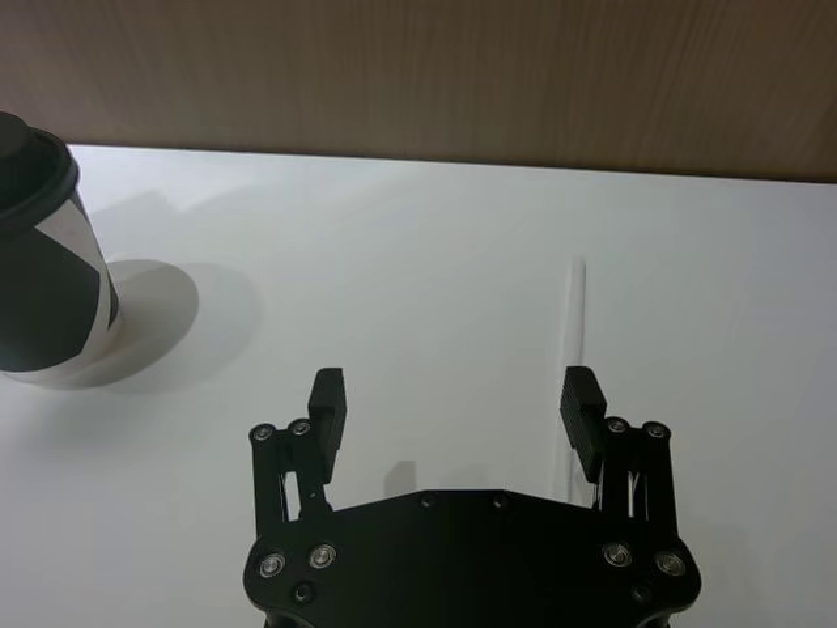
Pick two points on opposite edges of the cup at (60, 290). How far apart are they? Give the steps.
True span ≈ 11.5 cm
Edge pixels: (60, 140), (60, 378)
Apparent span = 378 - 140 = 238 px
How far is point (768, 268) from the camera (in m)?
0.329
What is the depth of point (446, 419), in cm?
25.5
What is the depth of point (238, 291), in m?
0.304
